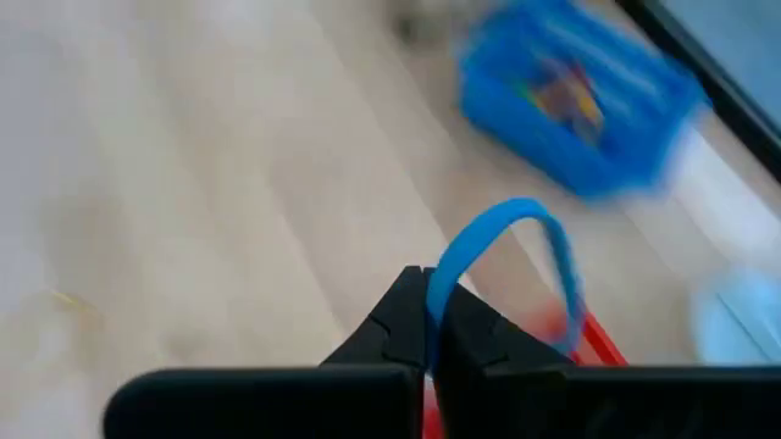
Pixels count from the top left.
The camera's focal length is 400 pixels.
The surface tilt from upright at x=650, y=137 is 8°.
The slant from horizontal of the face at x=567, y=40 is 75°.
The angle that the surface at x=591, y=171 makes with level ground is 79°.
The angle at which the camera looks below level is 68°.
